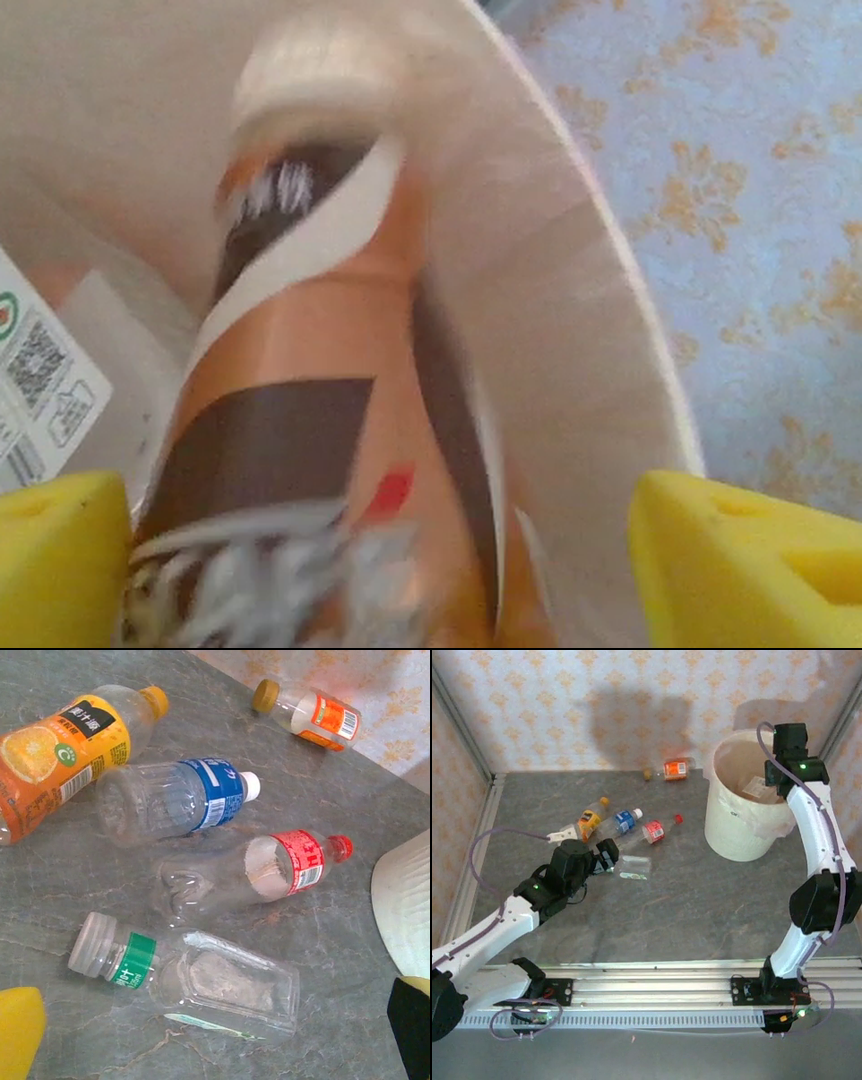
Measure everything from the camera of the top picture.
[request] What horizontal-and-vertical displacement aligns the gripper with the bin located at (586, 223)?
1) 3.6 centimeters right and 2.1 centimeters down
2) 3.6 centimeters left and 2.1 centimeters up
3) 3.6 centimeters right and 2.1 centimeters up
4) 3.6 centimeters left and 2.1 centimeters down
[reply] 3)
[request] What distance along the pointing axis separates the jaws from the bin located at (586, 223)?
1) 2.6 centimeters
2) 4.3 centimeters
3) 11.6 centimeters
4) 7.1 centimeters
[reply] 2)
